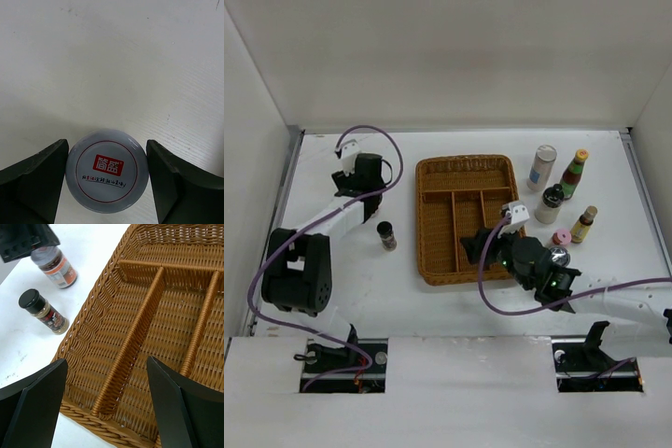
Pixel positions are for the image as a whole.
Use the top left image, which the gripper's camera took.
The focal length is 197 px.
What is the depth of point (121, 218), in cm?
23.4
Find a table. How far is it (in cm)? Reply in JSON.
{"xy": [106, 59], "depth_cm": 25.2}
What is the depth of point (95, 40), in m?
0.254
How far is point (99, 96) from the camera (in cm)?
24.7
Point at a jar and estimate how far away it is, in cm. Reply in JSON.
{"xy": [106, 170], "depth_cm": 14.0}
